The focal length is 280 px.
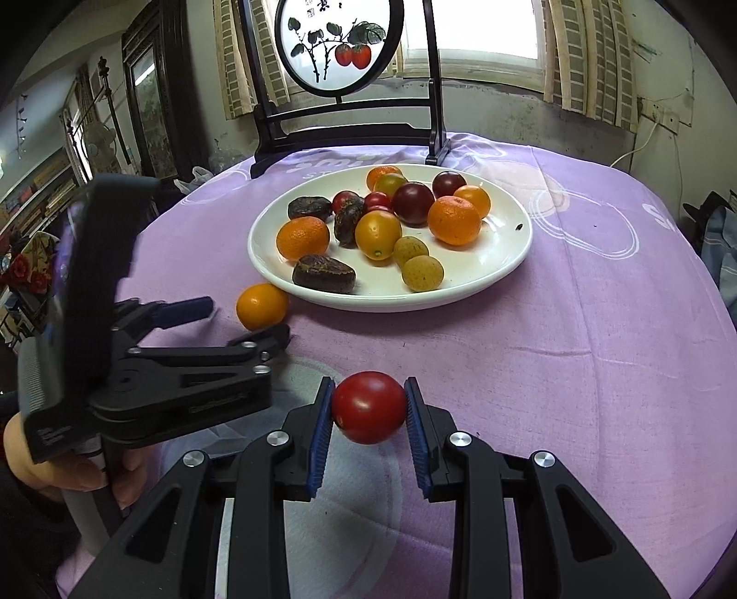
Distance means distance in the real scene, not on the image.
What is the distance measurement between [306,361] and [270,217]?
0.549 ft

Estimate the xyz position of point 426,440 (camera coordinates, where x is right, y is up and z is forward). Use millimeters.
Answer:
(17, -38, 78)

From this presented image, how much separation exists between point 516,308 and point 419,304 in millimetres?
84

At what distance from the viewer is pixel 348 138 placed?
1.436 feet

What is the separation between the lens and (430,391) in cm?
15.6

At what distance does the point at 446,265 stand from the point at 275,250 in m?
0.150

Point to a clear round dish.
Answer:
(391,289)

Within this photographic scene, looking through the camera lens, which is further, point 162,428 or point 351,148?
point 351,148

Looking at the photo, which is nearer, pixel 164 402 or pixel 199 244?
pixel 164 402

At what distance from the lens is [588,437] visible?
11.5 cm

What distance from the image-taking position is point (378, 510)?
114mm

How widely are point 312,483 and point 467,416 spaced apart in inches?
4.10

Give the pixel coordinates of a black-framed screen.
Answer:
(341, 50)

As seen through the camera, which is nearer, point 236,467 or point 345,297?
point 236,467

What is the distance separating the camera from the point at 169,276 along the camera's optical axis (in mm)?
274

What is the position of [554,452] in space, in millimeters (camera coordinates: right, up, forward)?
(100, -75, 117)

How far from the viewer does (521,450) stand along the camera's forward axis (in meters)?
0.123

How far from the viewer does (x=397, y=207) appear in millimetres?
253

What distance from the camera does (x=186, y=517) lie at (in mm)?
41

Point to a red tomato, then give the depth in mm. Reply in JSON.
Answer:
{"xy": [368, 406], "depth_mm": 100}
